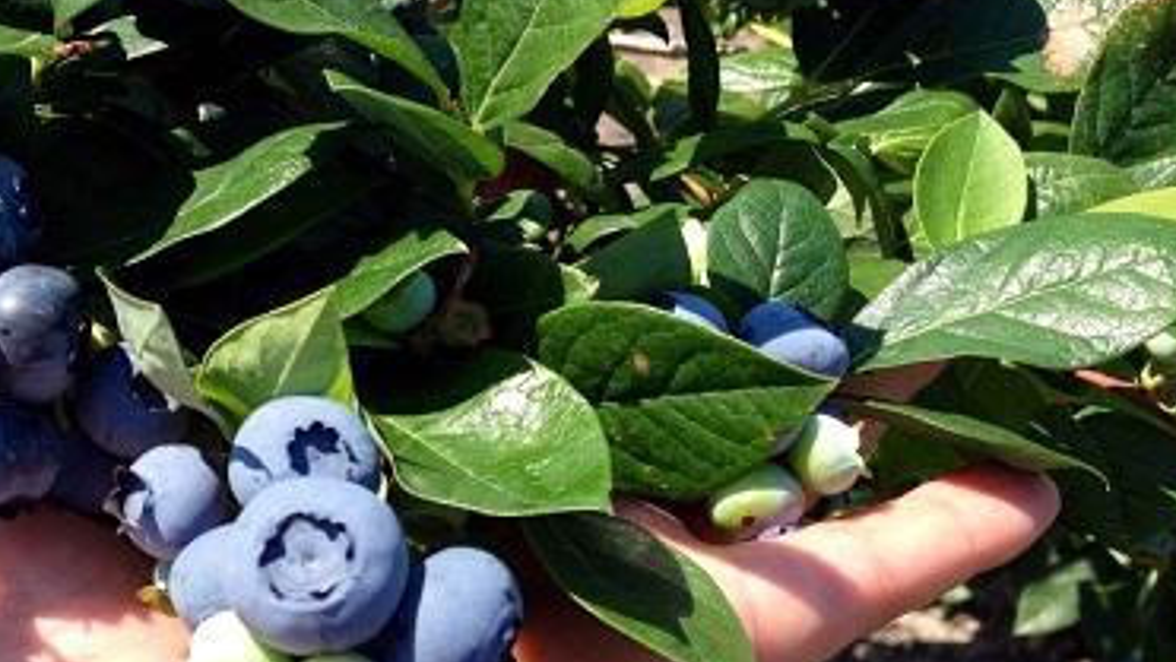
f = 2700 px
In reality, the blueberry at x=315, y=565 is 1.8cm wide.
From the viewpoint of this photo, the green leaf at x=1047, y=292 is 30.3cm away.
